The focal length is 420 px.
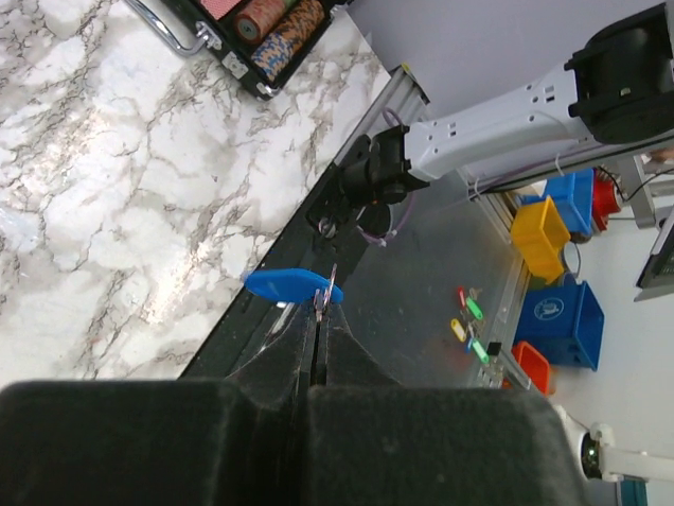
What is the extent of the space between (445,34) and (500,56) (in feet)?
0.333

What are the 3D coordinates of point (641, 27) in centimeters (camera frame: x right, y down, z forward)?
(26.4, -19.5, 35.7)

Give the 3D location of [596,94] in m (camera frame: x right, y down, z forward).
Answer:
(0.237, -0.144, 0.375)

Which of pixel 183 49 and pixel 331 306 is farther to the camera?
pixel 183 49

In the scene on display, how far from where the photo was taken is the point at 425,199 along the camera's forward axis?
0.780 meters

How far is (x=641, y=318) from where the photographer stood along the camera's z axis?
2.200 m

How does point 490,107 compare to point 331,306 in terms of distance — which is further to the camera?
point 490,107

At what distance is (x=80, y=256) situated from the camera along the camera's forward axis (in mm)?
397

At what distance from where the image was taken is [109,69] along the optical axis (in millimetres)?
439

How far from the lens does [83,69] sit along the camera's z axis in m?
0.422

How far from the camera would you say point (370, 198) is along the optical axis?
23.81 inches

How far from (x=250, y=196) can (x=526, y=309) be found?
7.140 ft

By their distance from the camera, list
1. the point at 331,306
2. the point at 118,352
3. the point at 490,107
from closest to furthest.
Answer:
1. the point at 331,306
2. the point at 118,352
3. the point at 490,107

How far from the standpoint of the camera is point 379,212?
0.689 m

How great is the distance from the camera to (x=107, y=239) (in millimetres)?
415

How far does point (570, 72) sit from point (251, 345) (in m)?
0.445

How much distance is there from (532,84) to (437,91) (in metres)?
0.411

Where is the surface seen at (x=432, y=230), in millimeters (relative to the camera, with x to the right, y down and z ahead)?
(181, -42, 782)

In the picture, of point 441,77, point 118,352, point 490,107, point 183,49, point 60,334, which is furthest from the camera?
point 441,77

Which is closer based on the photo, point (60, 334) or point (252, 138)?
point (60, 334)

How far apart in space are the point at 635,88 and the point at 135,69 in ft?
1.616

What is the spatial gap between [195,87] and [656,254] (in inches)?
25.60

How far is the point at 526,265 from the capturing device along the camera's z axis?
1.016 m
